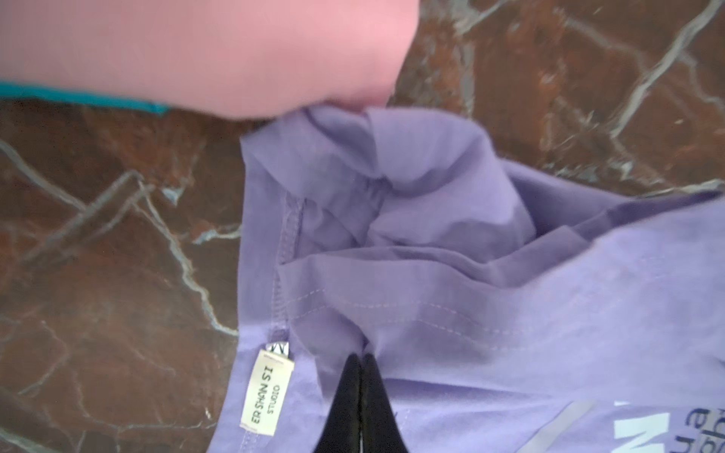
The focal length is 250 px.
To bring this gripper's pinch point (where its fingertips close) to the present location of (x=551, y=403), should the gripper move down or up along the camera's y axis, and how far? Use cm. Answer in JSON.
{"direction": "down", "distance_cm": 2.9}

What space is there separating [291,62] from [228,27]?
1.5 cm

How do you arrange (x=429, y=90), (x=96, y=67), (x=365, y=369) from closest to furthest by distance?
(x=96, y=67)
(x=365, y=369)
(x=429, y=90)

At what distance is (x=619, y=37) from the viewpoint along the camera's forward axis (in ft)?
0.353

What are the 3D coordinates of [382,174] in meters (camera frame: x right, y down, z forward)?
(0.008, -0.017, 0.093)

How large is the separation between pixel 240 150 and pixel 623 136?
167 mm

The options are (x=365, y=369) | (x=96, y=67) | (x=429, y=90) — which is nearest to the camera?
(x=96, y=67)

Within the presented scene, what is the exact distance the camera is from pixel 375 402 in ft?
0.228

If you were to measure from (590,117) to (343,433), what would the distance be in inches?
5.84

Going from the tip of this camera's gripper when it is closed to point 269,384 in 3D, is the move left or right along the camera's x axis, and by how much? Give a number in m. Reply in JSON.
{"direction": "left", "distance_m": 0.041}

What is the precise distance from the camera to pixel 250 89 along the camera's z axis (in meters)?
0.069

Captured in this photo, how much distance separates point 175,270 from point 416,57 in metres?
0.130

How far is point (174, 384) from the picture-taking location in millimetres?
115

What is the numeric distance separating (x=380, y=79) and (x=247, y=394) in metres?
0.135

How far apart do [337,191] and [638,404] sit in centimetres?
17.2

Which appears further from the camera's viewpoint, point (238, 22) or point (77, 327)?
point (77, 327)

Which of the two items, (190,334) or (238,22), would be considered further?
(190,334)

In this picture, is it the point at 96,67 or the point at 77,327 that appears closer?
the point at 96,67

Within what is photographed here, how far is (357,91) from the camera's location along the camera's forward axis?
0.078 metres

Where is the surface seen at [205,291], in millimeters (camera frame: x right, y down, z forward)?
(-67, 27, 110)

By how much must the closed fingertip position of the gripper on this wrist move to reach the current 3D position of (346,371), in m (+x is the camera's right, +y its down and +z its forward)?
(-0.004, -0.006, -0.009)

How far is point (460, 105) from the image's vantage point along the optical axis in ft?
0.350

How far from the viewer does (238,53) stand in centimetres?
6.3

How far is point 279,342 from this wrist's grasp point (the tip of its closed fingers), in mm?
40

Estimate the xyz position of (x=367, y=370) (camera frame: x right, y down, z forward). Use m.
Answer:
(0.002, 0.044, 0.083)

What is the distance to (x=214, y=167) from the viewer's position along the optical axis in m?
0.103

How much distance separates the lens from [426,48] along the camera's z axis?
0.102 metres
